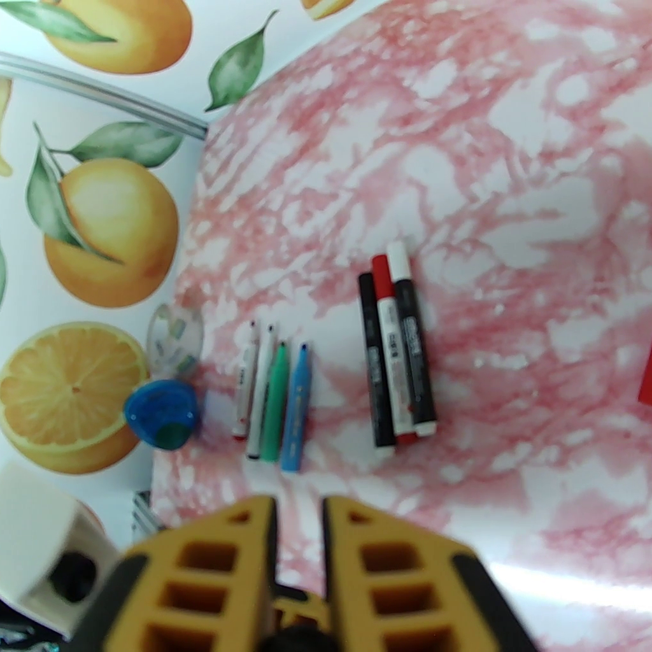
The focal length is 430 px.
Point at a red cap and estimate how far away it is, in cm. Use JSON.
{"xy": [382, 279], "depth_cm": 31.9}
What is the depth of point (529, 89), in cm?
25.0
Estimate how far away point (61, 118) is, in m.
0.627
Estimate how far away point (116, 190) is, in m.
0.703
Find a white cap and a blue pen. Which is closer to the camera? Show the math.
White cap: at (396, 249), depth ≈ 31.7 cm
Blue pen: at (300, 383), depth ≈ 37.4 cm
Depths: 31.7 < 37.4
Closer to the camera: white cap
